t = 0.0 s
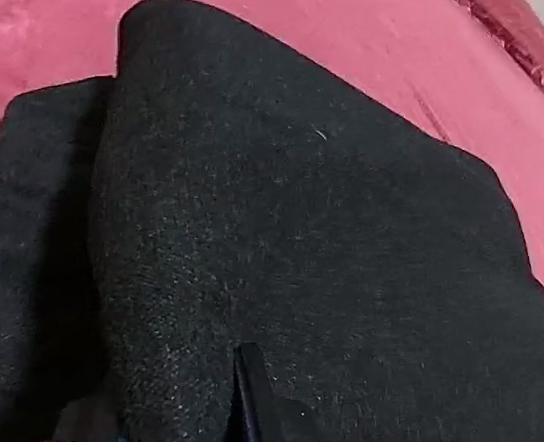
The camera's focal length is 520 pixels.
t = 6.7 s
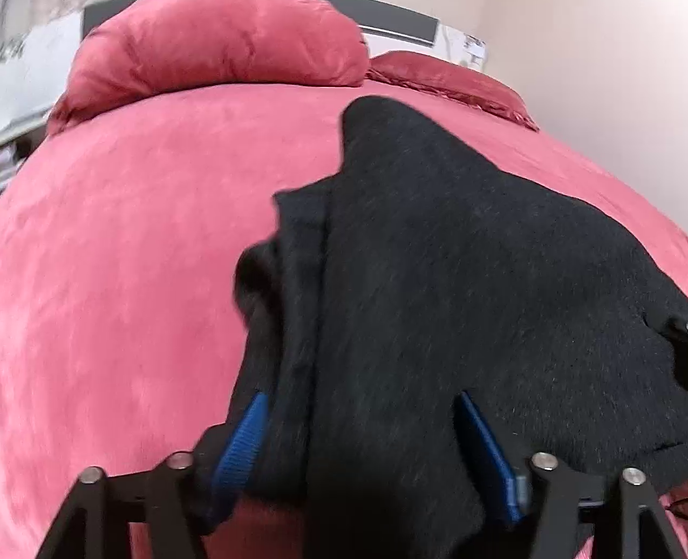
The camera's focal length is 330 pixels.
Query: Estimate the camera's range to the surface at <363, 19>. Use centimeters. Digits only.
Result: 140.1
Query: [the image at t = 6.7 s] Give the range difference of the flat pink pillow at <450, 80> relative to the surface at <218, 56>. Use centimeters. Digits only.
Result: 42.1
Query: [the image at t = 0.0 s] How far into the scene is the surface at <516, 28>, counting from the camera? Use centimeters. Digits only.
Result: 126.1
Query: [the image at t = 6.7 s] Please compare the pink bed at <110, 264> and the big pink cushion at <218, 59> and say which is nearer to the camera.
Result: pink bed
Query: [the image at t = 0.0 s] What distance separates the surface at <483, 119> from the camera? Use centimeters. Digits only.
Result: 67.1
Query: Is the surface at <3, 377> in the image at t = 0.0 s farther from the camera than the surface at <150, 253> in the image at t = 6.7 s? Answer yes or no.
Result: No
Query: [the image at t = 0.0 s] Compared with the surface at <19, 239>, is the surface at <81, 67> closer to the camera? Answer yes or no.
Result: No
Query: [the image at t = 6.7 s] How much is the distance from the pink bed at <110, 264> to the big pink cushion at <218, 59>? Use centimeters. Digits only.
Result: 68.9
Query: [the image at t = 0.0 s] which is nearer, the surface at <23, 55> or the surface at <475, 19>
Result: surface at <23, 55>
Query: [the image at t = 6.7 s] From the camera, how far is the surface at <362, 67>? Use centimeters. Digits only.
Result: 84.3
